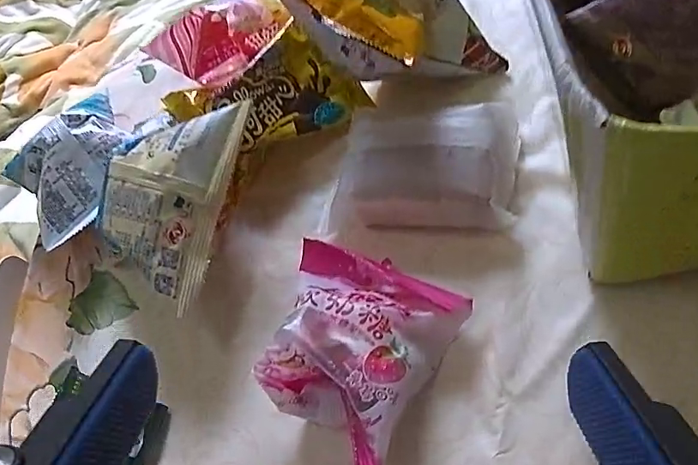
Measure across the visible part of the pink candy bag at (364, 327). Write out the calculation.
Real span ≈ 8.5 cm
Opposite edges: (321, 424), (392, 266)
Apparent span = √((392 - 321)² + (424 - 266)²) = 173 px
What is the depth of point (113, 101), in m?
0.447
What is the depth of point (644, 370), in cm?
21.0
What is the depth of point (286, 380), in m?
0.226
